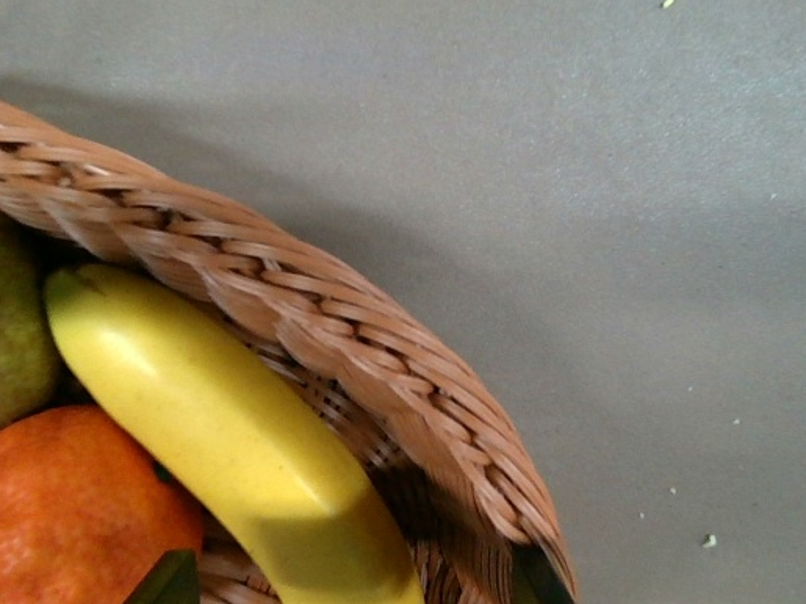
Prompt: If the gripper was sweeping rightward in the camera view to line up with the orange fruit near (32, 537) and stopped now, which describes its error, stopped short or overshot?
Response: overshot

Prompt: Scanning the photo from left to right, which object comes up first: the banana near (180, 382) or the orange fruit near (32, 537)?
Response: the orange fruit

Prompt: Should the gripper head right in the camera's view if it wants to get sideways closer to the banana?
Response: no

